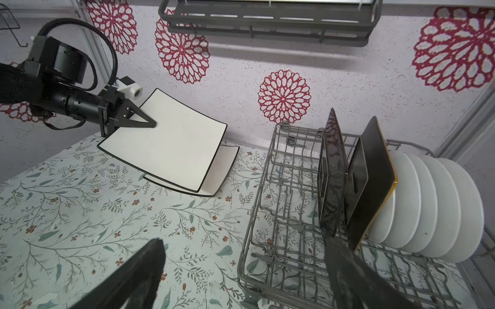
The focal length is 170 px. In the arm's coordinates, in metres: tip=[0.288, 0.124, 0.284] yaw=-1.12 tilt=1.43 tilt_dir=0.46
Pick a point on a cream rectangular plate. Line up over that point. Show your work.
Cream rectangular plate: pixel (165, 134)
Where the gripper would land: below the image
Offset right in the image ≈ -0.198 m
Offset up in the image ≈ 0.332 m
Image right, in the arm's axes = (cos(yaw), sin(yaw)) = (cos(-1.12), sin(-1.12)) = (0.436, -0.900)
Image up, in the arm's axes = (-sin(yaw), cos(yaw)) = (0.900, 0.436)
Move = offset right × image right + offset up × image up = -0.198 × (0.436, -0.900) + 0.332 × (0.900, 0.436) = (0.212, 0.323) m
Target = tip + move = (0.288, 0.124) + (0.212, 0.323) = (0.500, 0.447) m
Distance to move = √(0.212² + 0.323²) = 0.386 m
Lined up before moving (within 0.02 m)? 0.386 ≥ 0.02, so no
